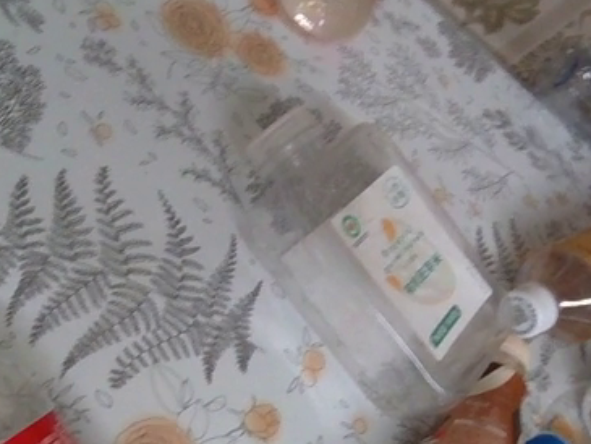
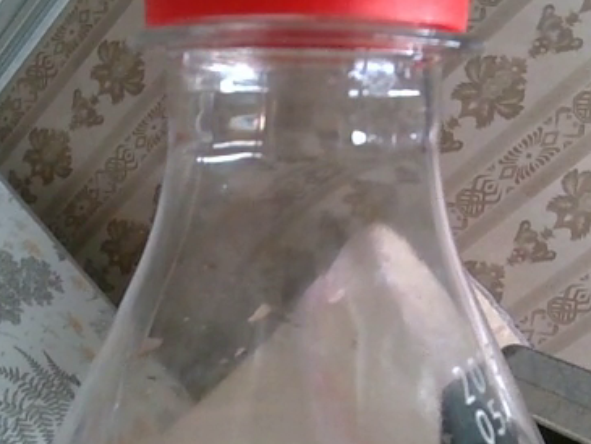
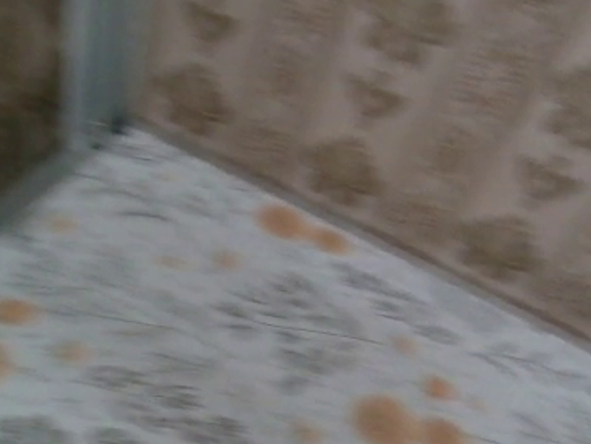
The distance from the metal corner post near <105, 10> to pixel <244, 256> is 0.222 m.
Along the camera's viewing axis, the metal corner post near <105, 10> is 0.503 m out.
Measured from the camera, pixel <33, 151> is 0.522 m away.
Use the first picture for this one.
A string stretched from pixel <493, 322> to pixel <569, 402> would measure 0.126 m.
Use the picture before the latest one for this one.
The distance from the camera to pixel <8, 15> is 0.699 m.
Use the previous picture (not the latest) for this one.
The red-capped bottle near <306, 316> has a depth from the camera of 0.068 m.
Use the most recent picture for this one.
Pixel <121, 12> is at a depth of 0.510 m.
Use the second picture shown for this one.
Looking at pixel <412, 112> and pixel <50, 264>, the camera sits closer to pixel <412, 112>.
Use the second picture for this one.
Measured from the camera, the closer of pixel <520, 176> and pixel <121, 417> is pixel <121, 417>.
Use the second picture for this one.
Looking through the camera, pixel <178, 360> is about 0.069 m away.
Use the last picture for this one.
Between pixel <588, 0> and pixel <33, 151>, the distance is 0.421 m.
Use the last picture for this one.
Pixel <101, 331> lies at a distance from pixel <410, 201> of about 0.270 m.
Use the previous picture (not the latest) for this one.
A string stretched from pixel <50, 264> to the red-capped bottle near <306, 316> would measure 0.630 m.
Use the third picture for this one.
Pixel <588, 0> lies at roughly 0.402 m from the camera.
